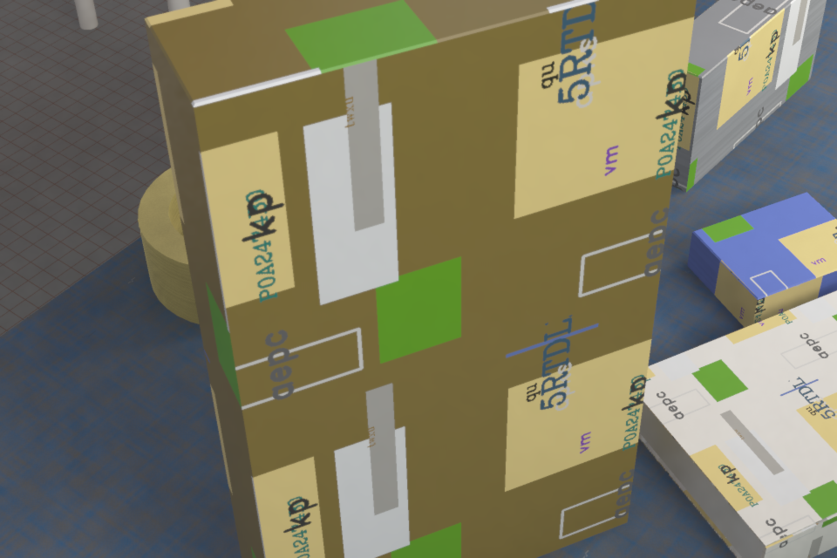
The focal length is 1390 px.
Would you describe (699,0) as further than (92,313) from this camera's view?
Yes

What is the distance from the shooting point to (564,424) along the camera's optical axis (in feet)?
2.076

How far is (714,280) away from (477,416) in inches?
10.91

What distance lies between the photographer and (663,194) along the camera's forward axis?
0.561m

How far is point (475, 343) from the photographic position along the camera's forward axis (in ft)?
1.874

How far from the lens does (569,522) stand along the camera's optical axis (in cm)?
68.7

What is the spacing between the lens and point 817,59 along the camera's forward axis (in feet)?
3.327

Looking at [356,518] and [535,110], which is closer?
[535,110]

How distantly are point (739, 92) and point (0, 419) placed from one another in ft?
1.647

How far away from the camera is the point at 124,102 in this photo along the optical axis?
203.0 centimetres

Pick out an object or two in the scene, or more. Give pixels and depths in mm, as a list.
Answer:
- box (741,75): 891 mm

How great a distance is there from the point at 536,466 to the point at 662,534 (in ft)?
0.333

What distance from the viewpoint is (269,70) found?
1.488 feet

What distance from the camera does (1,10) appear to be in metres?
2.223

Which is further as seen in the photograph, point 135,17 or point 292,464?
point 135,17

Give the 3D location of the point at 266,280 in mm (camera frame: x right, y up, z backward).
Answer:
(-55, 0, -500)

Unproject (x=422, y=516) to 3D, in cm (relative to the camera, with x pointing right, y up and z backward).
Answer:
(0.2, -10.8, -63.2)

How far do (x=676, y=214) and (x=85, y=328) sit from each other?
1.234 ft
